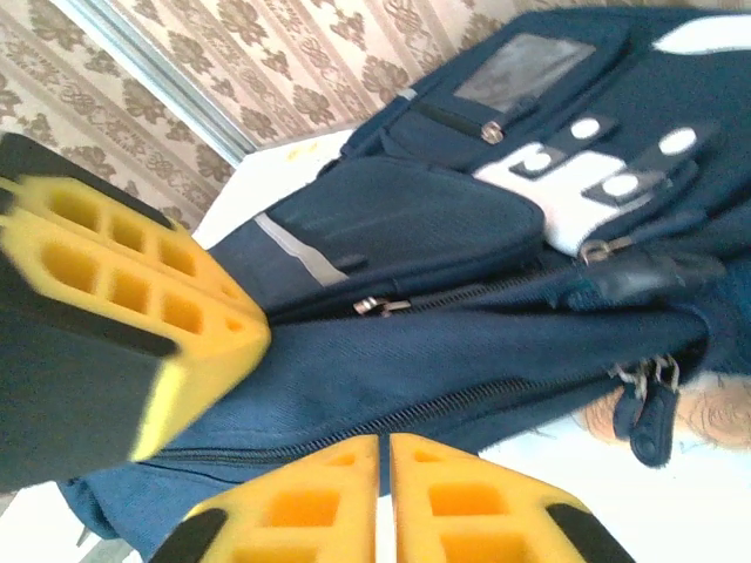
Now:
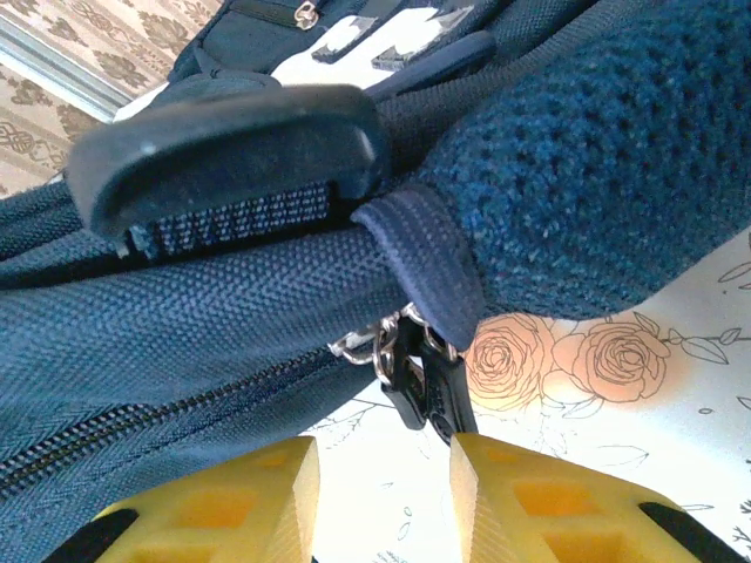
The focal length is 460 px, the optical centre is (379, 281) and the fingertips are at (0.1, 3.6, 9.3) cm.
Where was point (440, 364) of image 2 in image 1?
[663, 392]
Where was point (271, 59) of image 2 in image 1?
[463, 160]
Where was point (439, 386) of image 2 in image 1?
[657, 407]
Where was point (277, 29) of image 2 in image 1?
[460, 136]
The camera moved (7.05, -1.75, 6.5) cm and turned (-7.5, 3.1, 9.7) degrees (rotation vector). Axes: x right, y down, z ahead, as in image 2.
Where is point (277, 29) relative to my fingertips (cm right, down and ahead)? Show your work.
Same point in image 1: (460, 136)
Lens distortion: small
With the camera's turn undone = (460, 136) rotated by (7.5, -3.1, -9.7) degrees = (406, 58)
Disparity in x = 406 - 277 = 129 px
Pixels from centre = 406 - 379 = 27 px
Depth = (focal length · move right - pixels from centre · move ahead) / disparity = (460 · 7.05 - 27 · 6.5) / 129 = (3243 - 175.5) / 129 = 3067.5 / 129 = 23.8 cm
Right of the camera = (x - centre x) · depth / focal length = (277 - 379) · 23.8 / 460 = -5.3 cm
Down from the camera = (y - centre y) · depth / focal length = (29 - 281) · 23.8 / 460 = -13.0 cm
Offset = (right, down, depth) - fingertips = (-5.3, -13.0, 23.8) - (0.1, 3.6, 9.3) = (-5.4, -16.6, 14.5) cm
Between the fingers? no
